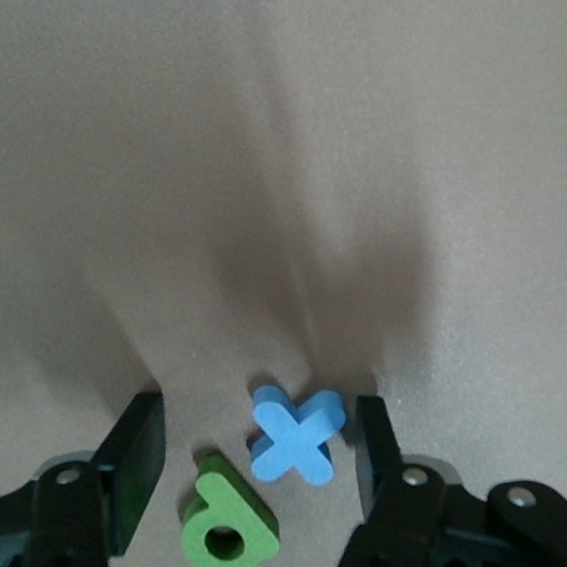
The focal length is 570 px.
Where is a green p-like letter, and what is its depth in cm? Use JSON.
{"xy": [229, 529], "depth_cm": 15.9}
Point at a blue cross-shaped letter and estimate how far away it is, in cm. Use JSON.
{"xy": [296, 437], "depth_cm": 14.6}
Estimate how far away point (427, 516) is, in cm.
10.0
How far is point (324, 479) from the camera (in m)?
0.15
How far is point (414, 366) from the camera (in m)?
0.15
